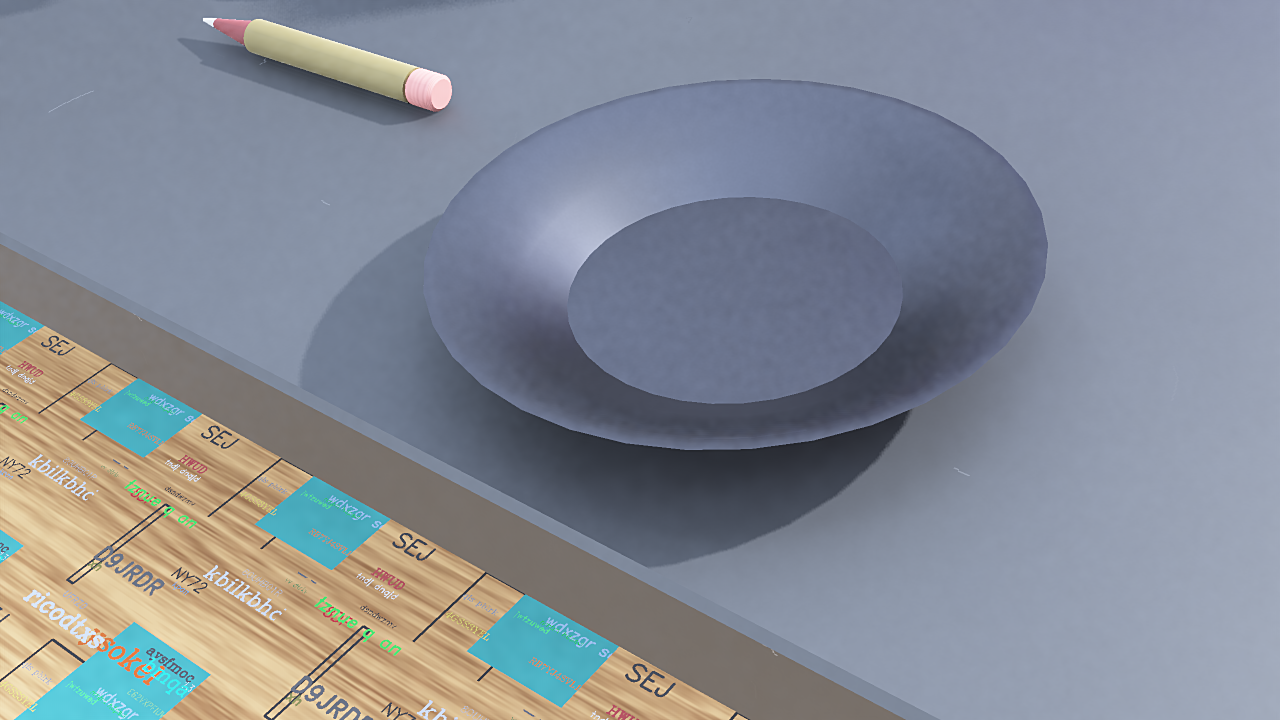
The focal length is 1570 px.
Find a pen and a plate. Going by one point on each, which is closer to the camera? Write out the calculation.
Pen: at (340, 62), depth ≈ 45.8 cm
Plate: at (735, 264), depth ≈ 37.3 cm
Comparison: 37.3 < 45.8
Closer: plate
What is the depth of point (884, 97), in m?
0.40
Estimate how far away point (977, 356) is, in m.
0.32
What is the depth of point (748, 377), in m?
0.34
